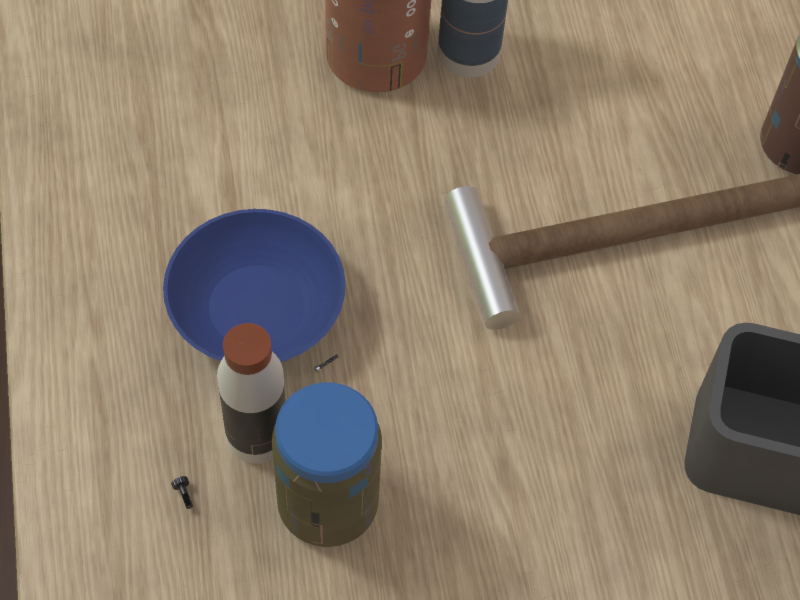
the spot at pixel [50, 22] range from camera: 50.2 inches
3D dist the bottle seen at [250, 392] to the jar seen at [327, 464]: 3.1 inches
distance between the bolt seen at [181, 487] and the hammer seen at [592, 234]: 13.9 inches
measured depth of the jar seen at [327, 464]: 37.8 inches
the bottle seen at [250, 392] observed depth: 39.4 inches
